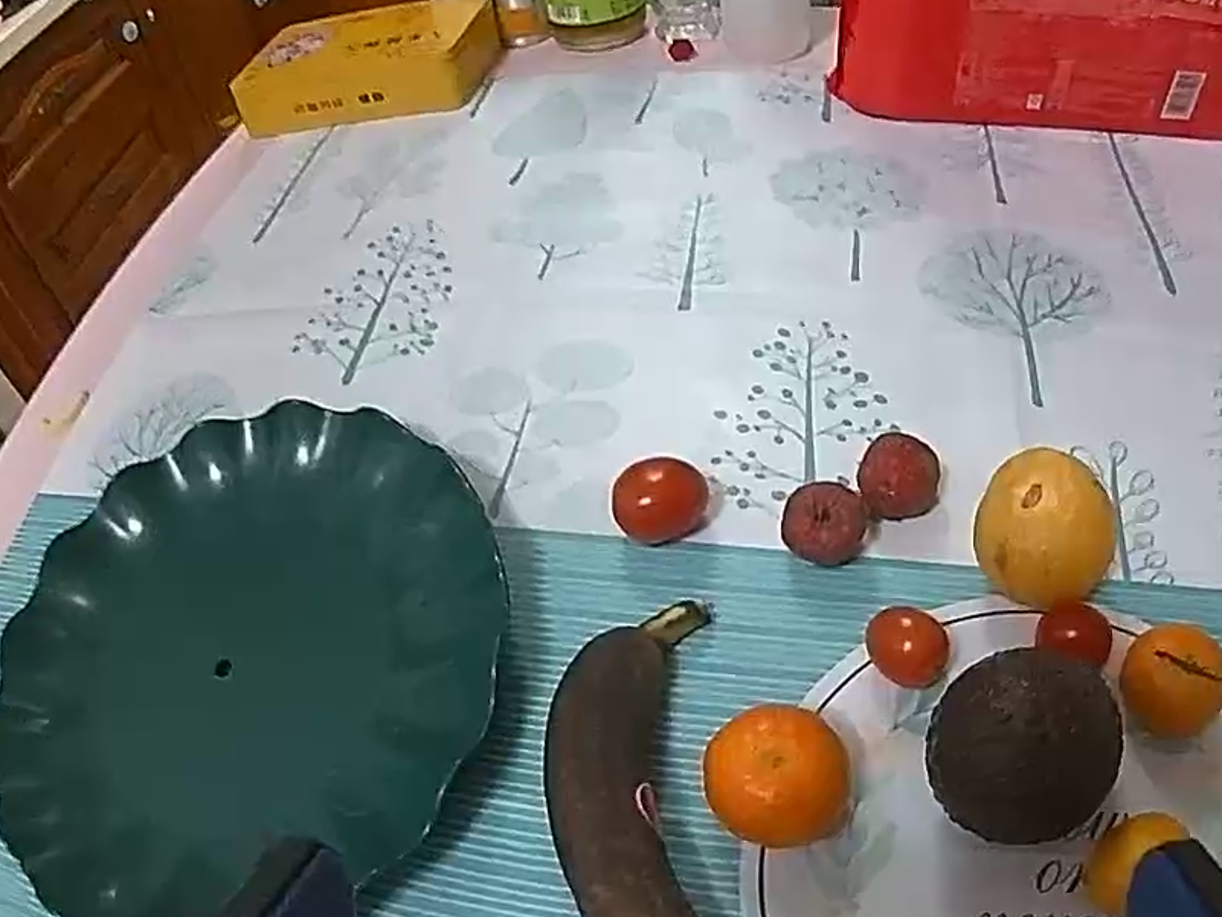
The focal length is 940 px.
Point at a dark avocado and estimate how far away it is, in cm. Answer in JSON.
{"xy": [1027, 731], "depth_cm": 25.6}
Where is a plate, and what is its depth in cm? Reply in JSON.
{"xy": [257, 647], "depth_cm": 33.7}
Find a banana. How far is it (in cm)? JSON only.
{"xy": [603, 710], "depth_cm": 29.6}
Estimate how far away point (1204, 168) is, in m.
0.497
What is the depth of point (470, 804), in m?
0.310
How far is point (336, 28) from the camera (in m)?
0.563
